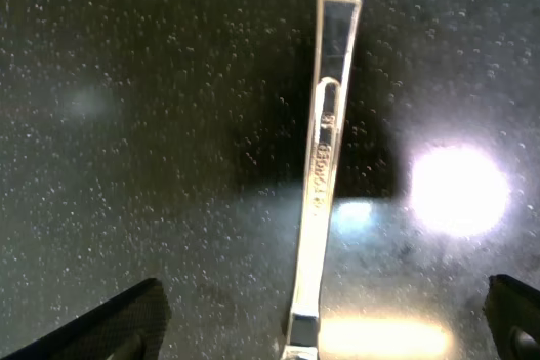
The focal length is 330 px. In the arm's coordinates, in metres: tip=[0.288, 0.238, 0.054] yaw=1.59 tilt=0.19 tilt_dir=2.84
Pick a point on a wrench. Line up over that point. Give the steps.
Wrench: pixel (324, 165)
Going straight down, the gripper lands at: (320, 230)
Offset right in the picture ≈ 0.002 m
Offset up in the picture ≈ 0.029 m
Picture right, in the arm's axes = (cos(yaw), sin(yaw)) = (cos(1.59), sin(1.59)) = (-0.019, 1.000)
Picture up, in the arm's axes = (-sin(yaw), cos(yaw)) = (-1.000, -0.019)
Move = offset right × picture right + offset up × picture up = 0.002 × (-0.019, 1.000) + 0.029 × (-1.000, -0.019) = (-0.029, 0.001) m
Goal = tip + move = (0.288, 0.238) + (-0.029, 0.001) = (0.259, 0.239) m
Distance to move = √((-0.029)² + 0.001²) = 0.029 m
Lined up already (within 0.02 m)? 0.029 ≥ 0.02, so no
